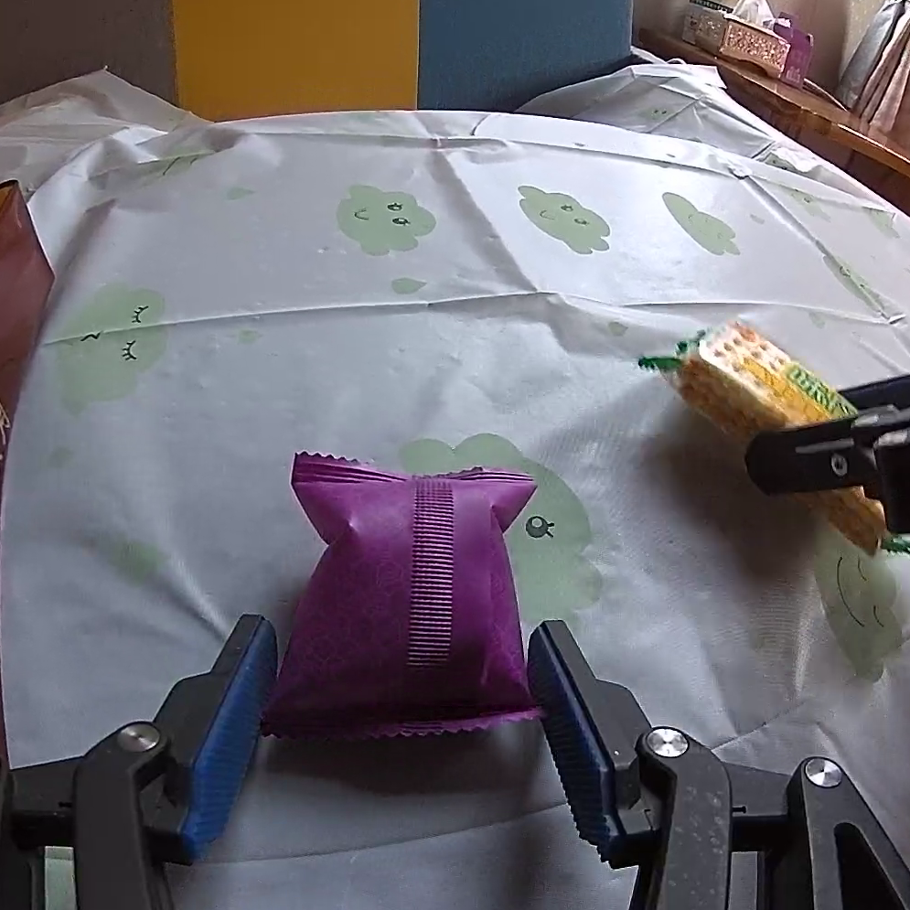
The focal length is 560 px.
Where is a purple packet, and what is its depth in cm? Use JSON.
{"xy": [406, 626], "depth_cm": 10.0}
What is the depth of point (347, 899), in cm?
8.9
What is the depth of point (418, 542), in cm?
10.6
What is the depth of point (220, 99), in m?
0.682
